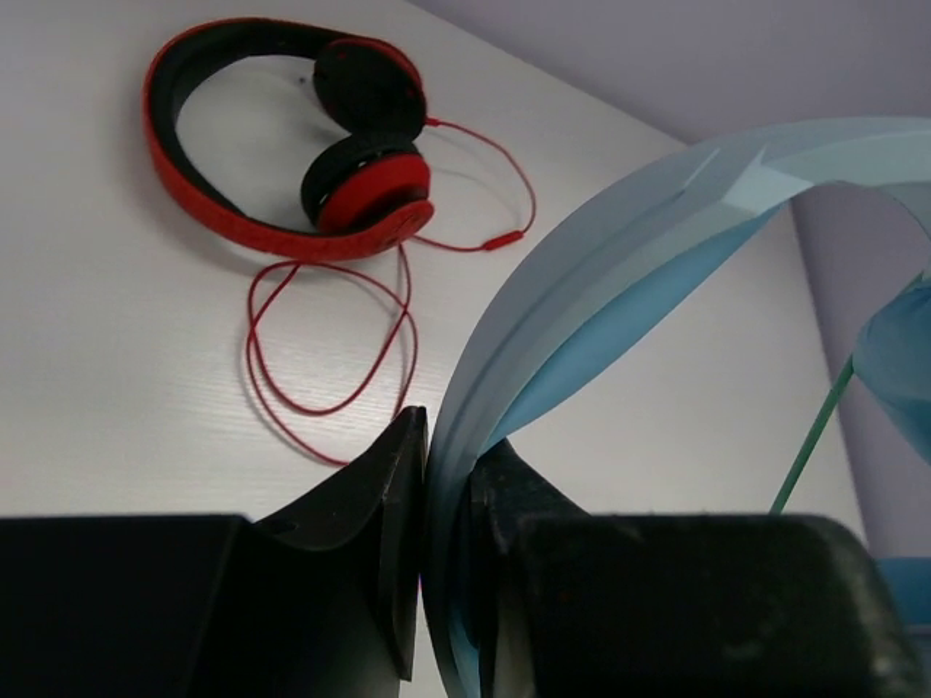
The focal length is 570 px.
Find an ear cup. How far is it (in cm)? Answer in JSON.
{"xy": [367, 83], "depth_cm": 39.6}
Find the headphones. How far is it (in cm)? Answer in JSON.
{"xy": [367, 185], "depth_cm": 35.0}
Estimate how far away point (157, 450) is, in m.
0.315
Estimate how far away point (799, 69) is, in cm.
62.4
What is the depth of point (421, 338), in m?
0.429
